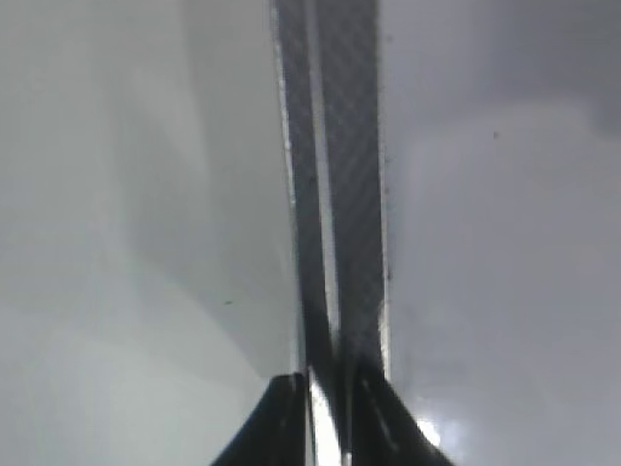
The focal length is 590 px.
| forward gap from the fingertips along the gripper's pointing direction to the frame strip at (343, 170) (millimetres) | 12 |
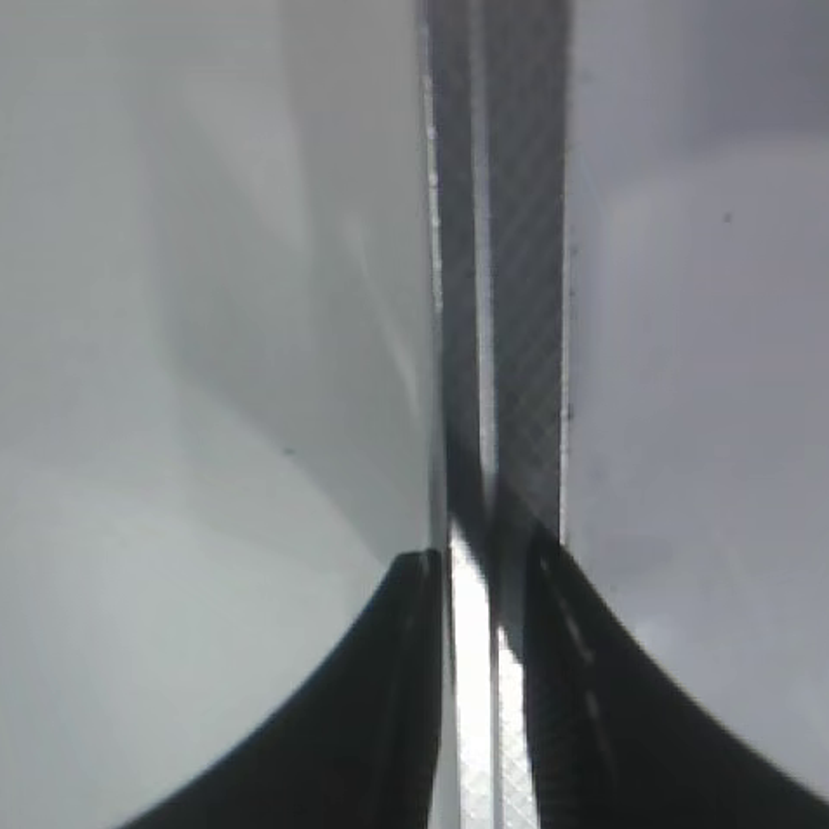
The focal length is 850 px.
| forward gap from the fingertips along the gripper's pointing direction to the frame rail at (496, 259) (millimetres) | 10 |
